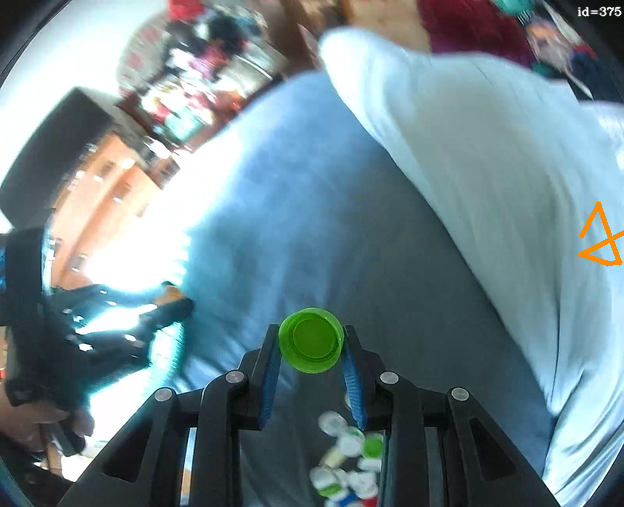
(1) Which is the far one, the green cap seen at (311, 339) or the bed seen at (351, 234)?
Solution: Farther: the bed
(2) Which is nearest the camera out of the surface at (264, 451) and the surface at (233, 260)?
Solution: The nearer one is the surface at (264, 451).
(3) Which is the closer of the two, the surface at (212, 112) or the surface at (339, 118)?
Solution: the surface at (339, 118)
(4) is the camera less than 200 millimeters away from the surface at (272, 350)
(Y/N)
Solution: Y.
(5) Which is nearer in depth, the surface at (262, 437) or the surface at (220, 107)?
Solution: The surface at (262, 437) is nearer the lens.
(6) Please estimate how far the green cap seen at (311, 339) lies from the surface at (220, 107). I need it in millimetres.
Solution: I'd say 1653 millimeters.
